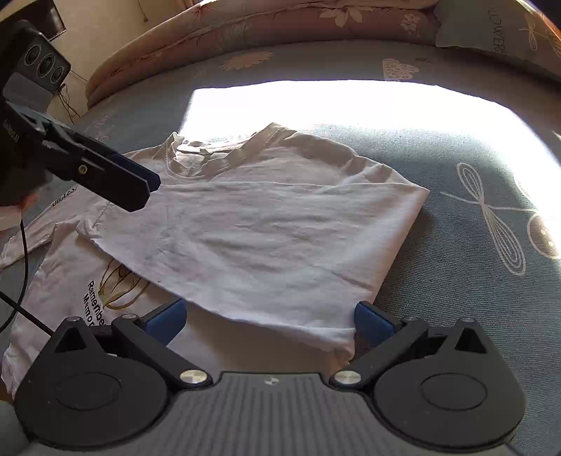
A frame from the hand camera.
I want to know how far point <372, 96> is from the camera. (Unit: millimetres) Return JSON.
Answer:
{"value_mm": 312}
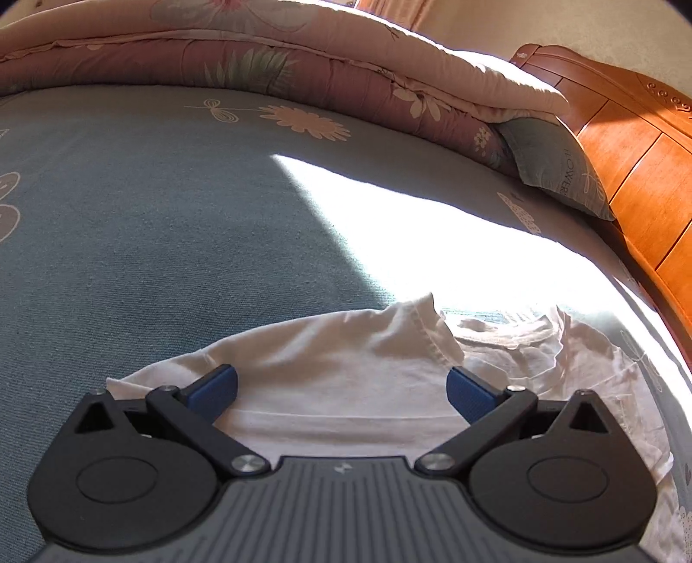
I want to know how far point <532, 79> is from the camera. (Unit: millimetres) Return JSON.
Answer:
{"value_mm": 636}
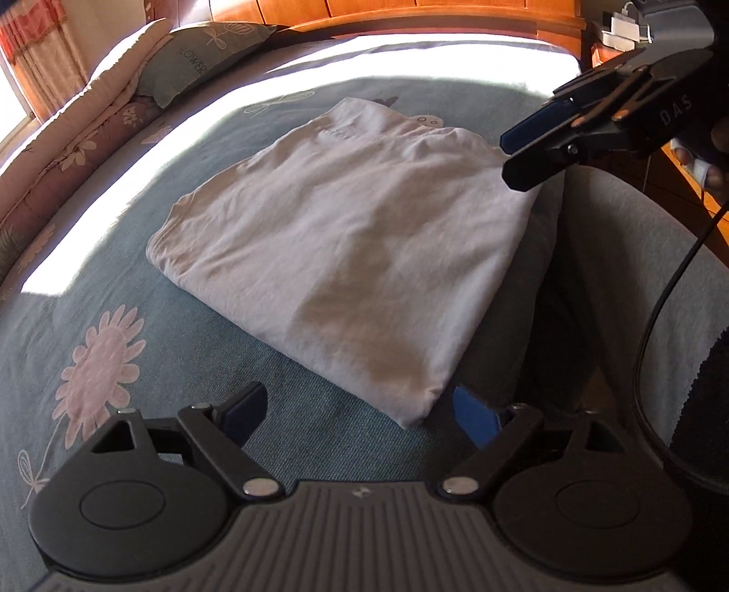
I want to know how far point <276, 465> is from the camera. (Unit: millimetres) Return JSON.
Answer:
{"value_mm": 166}
